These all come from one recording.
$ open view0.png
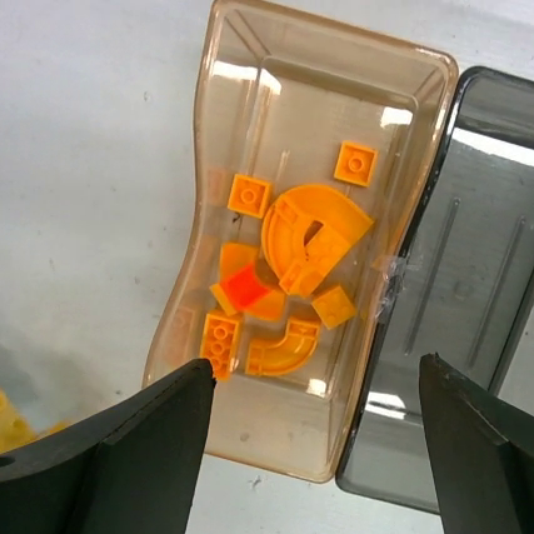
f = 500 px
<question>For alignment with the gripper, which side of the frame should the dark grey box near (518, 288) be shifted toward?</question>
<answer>left</answer>
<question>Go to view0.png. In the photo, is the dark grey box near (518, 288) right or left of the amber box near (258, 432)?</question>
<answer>right</answer>
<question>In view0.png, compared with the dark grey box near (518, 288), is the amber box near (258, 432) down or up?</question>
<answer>down</answer>
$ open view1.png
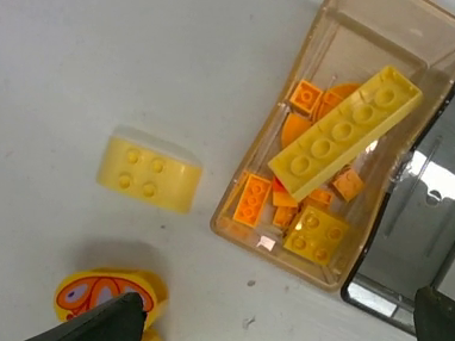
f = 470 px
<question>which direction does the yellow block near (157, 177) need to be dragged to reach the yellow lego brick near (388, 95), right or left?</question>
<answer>right</answer>
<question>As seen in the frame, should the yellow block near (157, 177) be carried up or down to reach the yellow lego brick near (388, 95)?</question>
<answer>up</answer>
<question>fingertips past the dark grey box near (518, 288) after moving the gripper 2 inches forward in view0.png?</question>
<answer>No.</answer>
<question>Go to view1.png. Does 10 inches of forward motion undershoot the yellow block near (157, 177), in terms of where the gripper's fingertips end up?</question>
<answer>No.</answer>
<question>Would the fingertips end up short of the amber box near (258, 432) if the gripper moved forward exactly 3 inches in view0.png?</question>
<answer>No.</answer>
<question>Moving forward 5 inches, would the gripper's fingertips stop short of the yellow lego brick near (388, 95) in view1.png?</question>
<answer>Yes.</answer>
